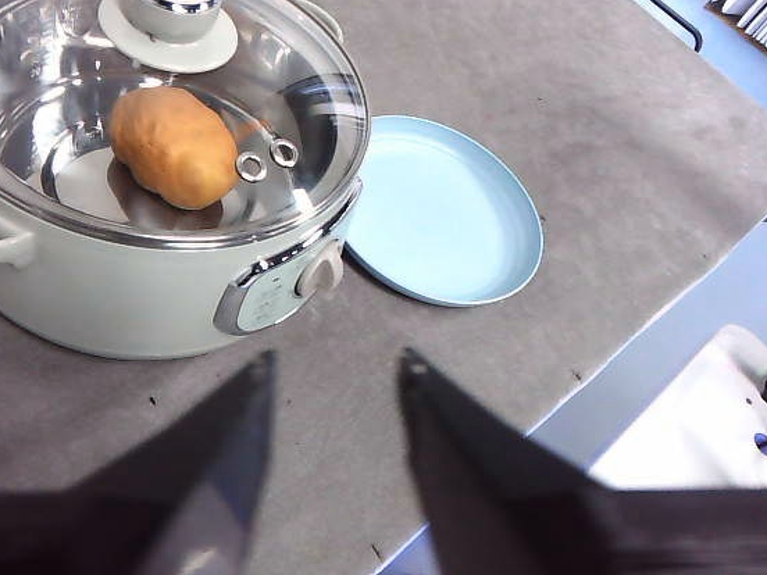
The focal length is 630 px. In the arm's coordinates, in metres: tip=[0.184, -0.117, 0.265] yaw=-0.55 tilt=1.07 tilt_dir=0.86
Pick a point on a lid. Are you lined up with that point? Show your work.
Lid: at (20, 75)
Where the gripper would land if lowered straight down: below the picture
Offset right in the picture ≈ -0.153 m
Offset up in the picture ≈ 0.255 m
Picture right, in the arm's axes = (cos(yaw), sin(yaw)) = (cos(-0.55), sin(-0.55)) = (0.853, -0.523)
Picture up, in the arm's axes = (-sin(yaw), cos(yaw)) = (0.523, 0.853)
Move = offset right × picture right + offset up × picture up = -0.153 × (0.853, -0.523) + 0.255 × (0.523, 0.853) = (0.003, 0.298) m
Target = tip + move = (0.184, -0.117) + (0.003, 0.298) = (0.187, 0.181) m
Distance to move = √(0.003² + 0.298²) = 0.298 m
Lined up (within 0.02 m)? 0.298 ≥ 0.02, so no
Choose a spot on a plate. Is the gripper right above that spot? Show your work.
Plate: at (446, 224)
Where the gripper would land if lowered straight down: below the picture
Offset right in the picture ≈ 0.170 m
Offset up in the picture ≈ 0.293 m
Picture right, in the arm's axes = (cos(yaw), sin(yaw)) = (cos(-0.55), sin(-0.55)) = (0.853, -0.523)
Picture up, in the arm's axes = (-sin(yaw), cos(yaw)) = (0.523, 0.853)
Move = offset right × picture right + offset up × picture up = 0.170 × (0.853, -0.523) + 0.293 × (0.523, 0.853) = (0.298, 0.161) m
Target = tip + move = (0.184, -0.117) + (0.298, 0.161) = (0.482, 0.044) m
Distance to move = √(0.298² + 0.161²) = 0.339 m
Lined up (within 0.02 m)? 0.339 ≥ 0.02, so no
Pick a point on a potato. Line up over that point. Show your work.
Potato: at (175, 143)
Where the gripper would land if lowered straight down: below the picture
Offset right in the picture ≈ -0.056 m
Offset up in the picture ≈ 0.217 m
Picture right, in the arm's axes = (cos(yaw), sin(yaw)) = (cos(-0.55), sin(-0.55)) = (0.853, -0.523)
Picture up, in the arm's axes = (-sin(yaw), cos(yaw)) = (0.523, 0.853)
Move = offset right × picture right + offset up × picture up = -0.056 × (0.853, -0.523) + 0.217 × (0.523, 0.853) = (0.066, 0.214) m
Target = tip + move = (0.184, -0.117) + (0.066, 0.214) = (0.250, 0.097) m
Distance to move = √(0.066² + 0.214²) = 0.224 m
Lined up before the move (within 0.02 m)? 0.224 ≥ 0.02, so no
